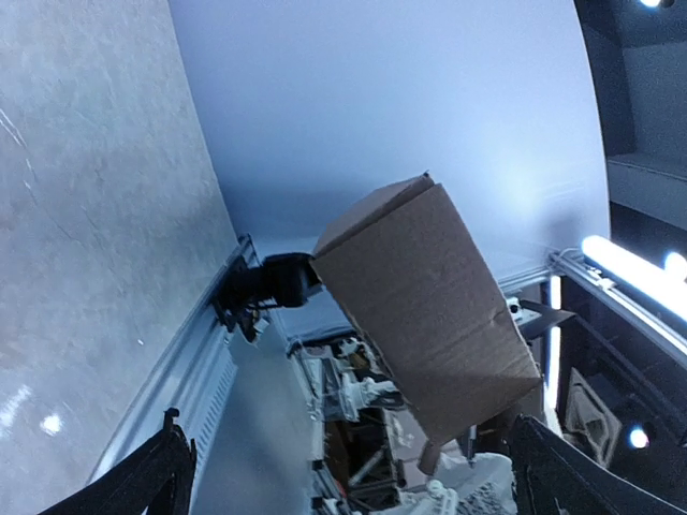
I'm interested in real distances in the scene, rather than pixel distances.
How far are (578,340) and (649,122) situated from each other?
2229mm

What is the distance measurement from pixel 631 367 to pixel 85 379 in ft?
12.764

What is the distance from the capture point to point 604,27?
208.4 centimetres

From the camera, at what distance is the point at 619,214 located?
2422 millimetres

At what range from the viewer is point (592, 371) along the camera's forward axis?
3140 mm

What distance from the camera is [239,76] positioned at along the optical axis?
718 millimetres

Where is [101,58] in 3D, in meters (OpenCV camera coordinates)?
(-0.293, -0.241, 0.347)

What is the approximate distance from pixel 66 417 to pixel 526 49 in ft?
3.257

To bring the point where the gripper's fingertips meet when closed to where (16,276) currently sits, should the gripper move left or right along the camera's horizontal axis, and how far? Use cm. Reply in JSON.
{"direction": "left", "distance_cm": 23.7}

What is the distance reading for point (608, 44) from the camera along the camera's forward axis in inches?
83.76

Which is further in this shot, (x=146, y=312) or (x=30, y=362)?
(x=146, y=312)

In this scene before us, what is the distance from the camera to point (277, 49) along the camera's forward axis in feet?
2.309

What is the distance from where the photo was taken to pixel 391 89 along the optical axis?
73.7 centimetres

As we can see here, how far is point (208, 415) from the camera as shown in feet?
1.419

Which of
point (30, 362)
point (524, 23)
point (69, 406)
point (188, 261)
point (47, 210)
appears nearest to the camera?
point (30, 362)

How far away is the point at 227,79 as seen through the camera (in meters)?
0.719

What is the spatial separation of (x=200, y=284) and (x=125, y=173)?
206mm

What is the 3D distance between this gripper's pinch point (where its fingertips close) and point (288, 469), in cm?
66.6

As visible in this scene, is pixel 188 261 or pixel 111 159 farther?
pixel 188 261

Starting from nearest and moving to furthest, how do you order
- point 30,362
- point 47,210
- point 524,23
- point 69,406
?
1. point 30,362
2. point 69,406
3. point 47,210
4. point 524,23

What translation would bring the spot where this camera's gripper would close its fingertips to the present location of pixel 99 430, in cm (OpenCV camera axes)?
(-20.2, 9.0, 14.9)

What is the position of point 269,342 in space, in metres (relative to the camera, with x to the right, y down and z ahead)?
(-0.159, 0.179, 0.785)

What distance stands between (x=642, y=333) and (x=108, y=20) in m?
1.010

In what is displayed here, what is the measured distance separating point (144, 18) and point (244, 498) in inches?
29.30

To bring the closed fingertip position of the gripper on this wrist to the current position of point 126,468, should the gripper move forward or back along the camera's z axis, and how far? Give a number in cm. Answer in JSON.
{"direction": "back", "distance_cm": 2.8}

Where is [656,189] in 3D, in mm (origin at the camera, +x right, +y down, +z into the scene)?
(2071, -459, 1892)
